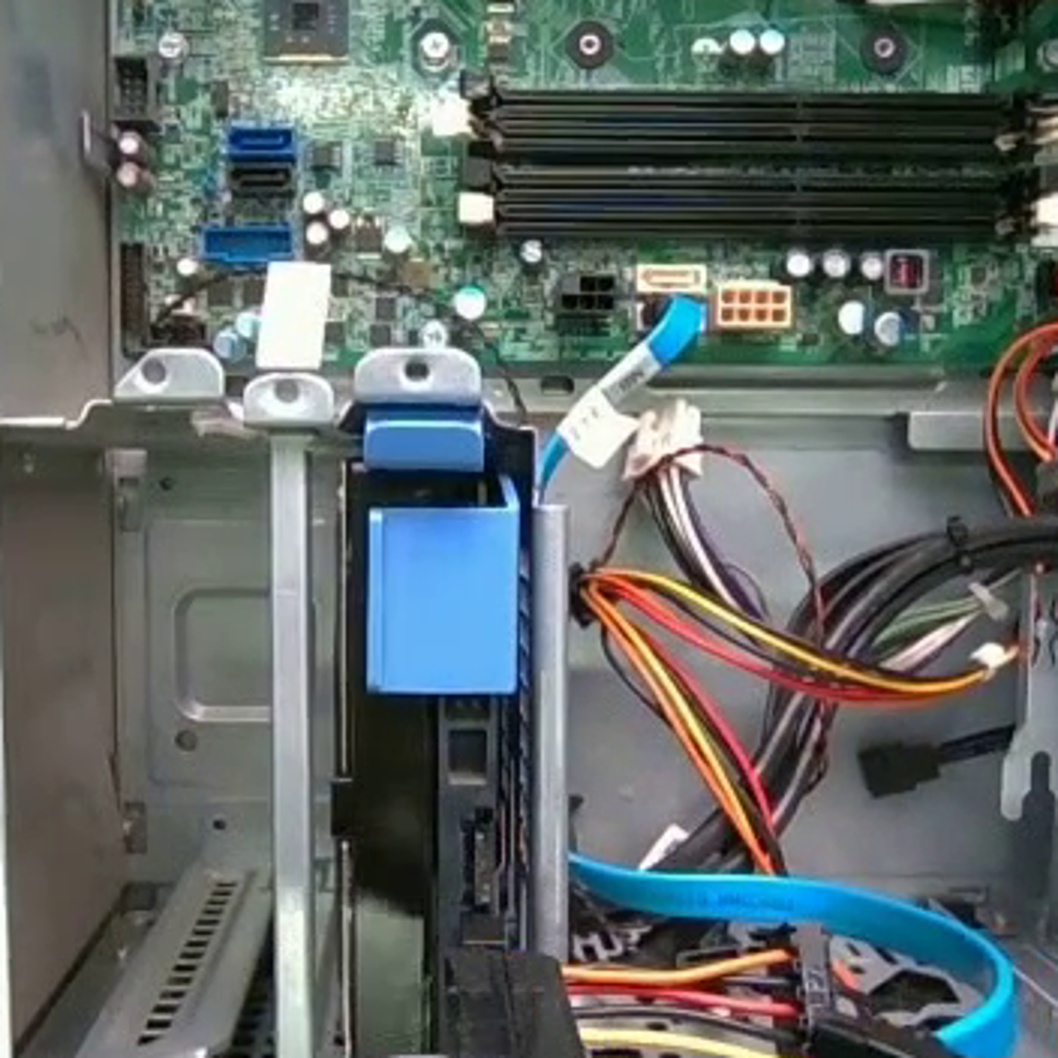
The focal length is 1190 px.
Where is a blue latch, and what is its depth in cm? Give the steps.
Location: (446, 563)
Opposite edges: (443, 509), (443, 692)
Apparent size = 692 − 509 = 183 px
True size ≈ 2.6 cm
Distance from the camera = focal length × true size / apparent size = 1190 × 2.6 / 183 = 16.9 cm
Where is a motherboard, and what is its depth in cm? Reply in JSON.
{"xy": [539, 67], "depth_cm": 29.9}
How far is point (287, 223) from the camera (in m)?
0.298
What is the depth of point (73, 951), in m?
0.254
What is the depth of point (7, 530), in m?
0.230
